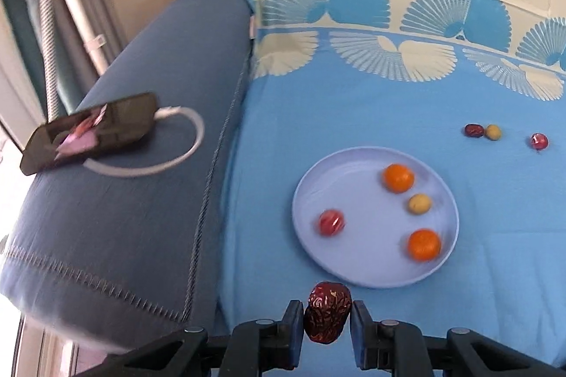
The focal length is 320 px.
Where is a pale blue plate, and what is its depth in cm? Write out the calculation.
Position in the image: (350, 170)
Edge pixels: (292, 214), (459, 220)
Size in the image = √((459 − 292)² + (220 − 214)²) = 167 px
Actual size ≈ 20.1 cm
Distance = focal length × actual size ÷ size in the image = 320 × 20.1 ÷ 167 = 38.5 cm
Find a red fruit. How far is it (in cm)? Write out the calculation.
Position in the image: (332, 222)
Edge pixels: (317, 223), (344, 223)
Size in the image = 344 − 317 = 27 px
Actual size ≈ 3.1 cm
Distance = focal length × actual size ÷ size in the image = 320 × 3.1 ÷ 27 = 36.7 cm
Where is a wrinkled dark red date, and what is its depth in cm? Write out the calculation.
Position in the image: (327, 316)
Edge pixels: (318, 343), (335, 283)
Size in the image = √((335 − 318)² + (343 − 283)²) = 62 px
Actual size ≈ 2.9 cm
Distance = focal length × actual size ÷ size in the image = 320 × 2.9 ÷ 62 = 15.0 cm
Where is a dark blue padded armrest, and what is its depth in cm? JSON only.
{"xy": [133, 218], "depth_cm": 24.1}
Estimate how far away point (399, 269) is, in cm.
35.7
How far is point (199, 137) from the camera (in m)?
0.271
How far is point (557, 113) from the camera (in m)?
0.529
